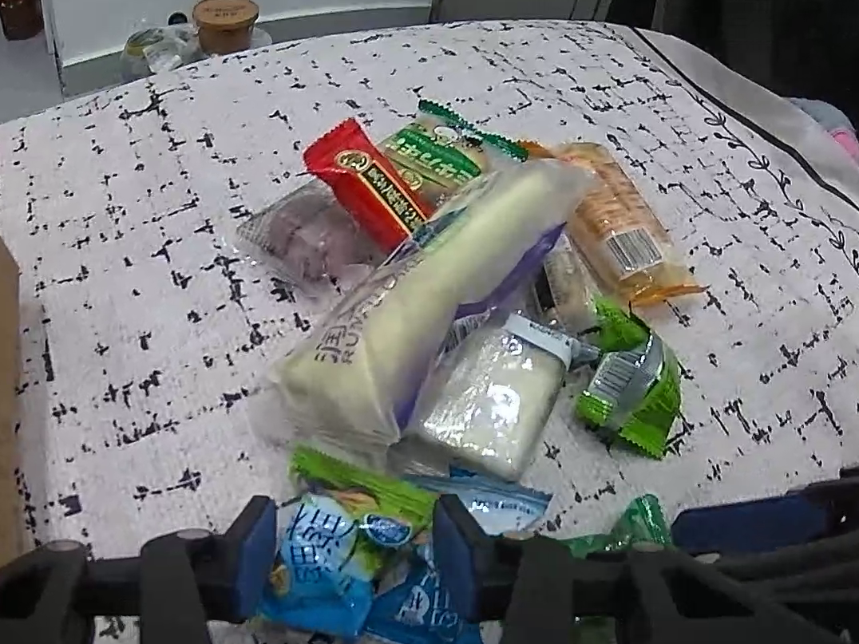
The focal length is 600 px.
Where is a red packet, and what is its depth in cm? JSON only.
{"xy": [366, 183], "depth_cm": 21.8}
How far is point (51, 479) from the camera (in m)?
0.186
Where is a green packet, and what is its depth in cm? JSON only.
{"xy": [627, 399], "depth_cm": 19.7}
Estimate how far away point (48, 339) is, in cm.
22.0
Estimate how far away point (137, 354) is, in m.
0.220
